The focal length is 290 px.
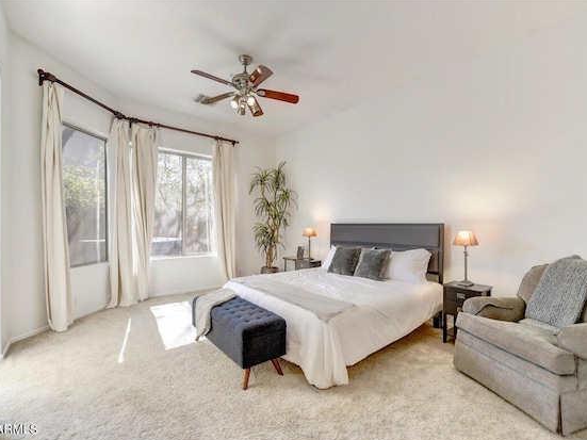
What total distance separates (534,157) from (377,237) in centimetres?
211

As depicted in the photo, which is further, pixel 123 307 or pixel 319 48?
pixel 123 307

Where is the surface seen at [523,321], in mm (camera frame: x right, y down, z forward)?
(2037, 894, 2486)

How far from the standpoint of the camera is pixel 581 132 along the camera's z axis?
268cm

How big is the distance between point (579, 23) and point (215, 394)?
183 inches

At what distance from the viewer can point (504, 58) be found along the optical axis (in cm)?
319

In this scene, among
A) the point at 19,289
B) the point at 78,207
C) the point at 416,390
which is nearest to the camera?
the point at 416,390

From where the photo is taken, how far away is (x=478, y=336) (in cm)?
230

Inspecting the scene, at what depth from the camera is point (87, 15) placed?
112 inches

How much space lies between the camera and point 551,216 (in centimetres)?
283

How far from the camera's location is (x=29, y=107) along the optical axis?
3.37 meters

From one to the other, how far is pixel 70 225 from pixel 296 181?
3.89 metres

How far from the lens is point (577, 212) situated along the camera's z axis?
2674mm

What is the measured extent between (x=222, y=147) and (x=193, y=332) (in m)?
3.61

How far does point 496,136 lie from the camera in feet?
10.7

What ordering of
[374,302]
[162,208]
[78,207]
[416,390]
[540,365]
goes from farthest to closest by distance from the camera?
[162,208] > [78,207] > [374,302] > [416,390] > [540,365]

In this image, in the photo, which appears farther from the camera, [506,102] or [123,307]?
[123,307]

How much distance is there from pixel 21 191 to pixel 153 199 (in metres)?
1.83

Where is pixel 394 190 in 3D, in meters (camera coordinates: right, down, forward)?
(1.55, -0.45, 4.35)

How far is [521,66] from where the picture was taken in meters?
3.05

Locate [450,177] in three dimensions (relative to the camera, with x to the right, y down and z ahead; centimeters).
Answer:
(204, -56, 370)

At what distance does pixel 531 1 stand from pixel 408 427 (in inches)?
143

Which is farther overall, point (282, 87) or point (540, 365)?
point (282, 87)
